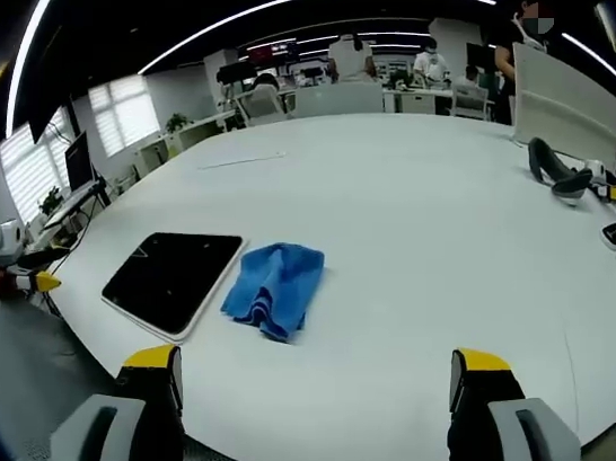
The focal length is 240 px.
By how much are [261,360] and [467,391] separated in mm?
155

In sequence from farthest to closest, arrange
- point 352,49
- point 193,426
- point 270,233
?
point 352,49 > point 270,233 > point 193,426

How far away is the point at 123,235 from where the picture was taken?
42.1cm

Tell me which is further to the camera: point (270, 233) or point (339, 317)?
point (270, 233)

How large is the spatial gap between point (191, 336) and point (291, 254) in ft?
0.433

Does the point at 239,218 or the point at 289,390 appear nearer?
the point at 289,390

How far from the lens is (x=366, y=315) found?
0.620ft

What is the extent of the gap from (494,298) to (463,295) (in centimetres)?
3.6

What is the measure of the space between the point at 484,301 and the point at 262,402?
21.0 cm

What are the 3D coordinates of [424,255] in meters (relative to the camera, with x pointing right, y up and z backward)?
(0.126, -0.025, -0.233)

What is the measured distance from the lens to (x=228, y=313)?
20.8 centimetres

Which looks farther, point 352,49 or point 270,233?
point 352,49

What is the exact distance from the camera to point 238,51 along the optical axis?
4.430 meters

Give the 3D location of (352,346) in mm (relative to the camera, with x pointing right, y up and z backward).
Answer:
(35, -90, -167)

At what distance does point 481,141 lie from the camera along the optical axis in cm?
54.0

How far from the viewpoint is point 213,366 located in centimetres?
16.6

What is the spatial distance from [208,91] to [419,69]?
4615 millimetres

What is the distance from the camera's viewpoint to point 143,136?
374.1 cm

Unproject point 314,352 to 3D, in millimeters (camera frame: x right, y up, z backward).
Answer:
(5, -95, -169)

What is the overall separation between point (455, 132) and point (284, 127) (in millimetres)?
679

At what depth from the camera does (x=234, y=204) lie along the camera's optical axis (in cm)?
40.8

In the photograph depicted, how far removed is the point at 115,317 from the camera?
0.222m

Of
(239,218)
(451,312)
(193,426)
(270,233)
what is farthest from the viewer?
(239,218)
